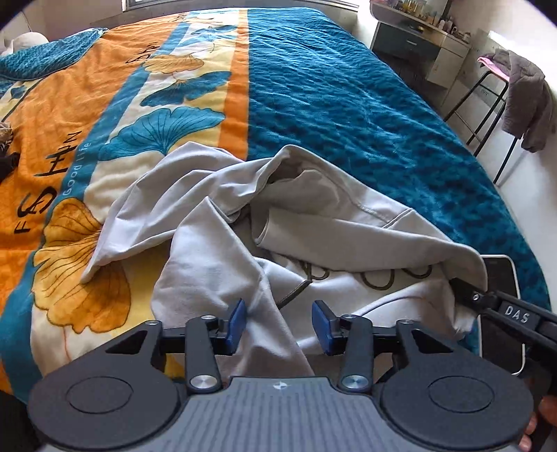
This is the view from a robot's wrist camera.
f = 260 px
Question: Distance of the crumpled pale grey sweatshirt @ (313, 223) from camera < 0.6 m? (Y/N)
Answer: Y.

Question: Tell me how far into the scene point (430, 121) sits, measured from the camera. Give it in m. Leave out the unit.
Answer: 0.406

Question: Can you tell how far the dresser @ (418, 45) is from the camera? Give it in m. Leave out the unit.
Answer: 1.302

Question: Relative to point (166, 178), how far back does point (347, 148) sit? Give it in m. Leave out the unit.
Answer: 0.095

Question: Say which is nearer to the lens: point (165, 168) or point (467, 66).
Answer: point (165, 168)

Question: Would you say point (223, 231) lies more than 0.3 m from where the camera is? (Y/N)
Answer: N.

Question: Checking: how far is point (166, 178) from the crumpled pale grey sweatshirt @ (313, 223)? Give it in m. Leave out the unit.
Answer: 0.171

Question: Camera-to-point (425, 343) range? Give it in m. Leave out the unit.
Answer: 0.080

